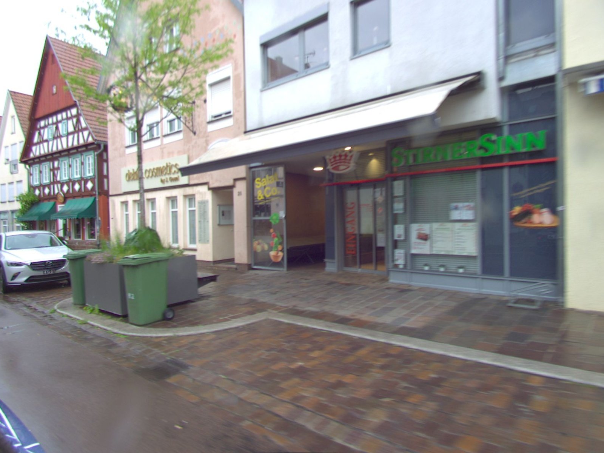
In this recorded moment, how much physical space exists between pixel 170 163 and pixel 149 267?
8783mm

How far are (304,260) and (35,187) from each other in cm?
2127

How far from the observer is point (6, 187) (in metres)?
29.7

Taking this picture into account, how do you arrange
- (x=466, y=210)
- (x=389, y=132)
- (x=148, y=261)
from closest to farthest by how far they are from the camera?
(x=389, y=132)
(x=148, y=261)
(x=466, y=210)

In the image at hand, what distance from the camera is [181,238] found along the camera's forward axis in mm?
13397

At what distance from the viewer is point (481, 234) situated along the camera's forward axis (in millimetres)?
6892

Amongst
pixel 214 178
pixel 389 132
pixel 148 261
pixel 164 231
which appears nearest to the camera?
pixel 389 132

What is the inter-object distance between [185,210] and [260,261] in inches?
146

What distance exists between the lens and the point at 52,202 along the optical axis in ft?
77.4

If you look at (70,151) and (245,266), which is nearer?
(245,266)

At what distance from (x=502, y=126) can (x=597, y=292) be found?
2.96 meters

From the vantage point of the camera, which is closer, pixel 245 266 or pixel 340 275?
pixel 340 275

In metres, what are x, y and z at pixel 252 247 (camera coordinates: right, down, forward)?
(-1.49, 0.61, 11.30)

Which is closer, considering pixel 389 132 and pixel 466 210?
pixel 389 132

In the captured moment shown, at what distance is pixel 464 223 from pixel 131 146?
44.7ft

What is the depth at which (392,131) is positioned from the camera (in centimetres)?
507

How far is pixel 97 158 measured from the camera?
20.2 metres

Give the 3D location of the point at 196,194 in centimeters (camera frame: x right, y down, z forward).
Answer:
(-359, -106, 1274)

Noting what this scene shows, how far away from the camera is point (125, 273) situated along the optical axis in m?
5.89

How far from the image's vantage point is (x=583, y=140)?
550cm

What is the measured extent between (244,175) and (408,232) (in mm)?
5370

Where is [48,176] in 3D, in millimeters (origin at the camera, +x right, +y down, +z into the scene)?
(-15909, -3078, 23560)

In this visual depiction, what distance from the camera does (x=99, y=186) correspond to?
20190 mm
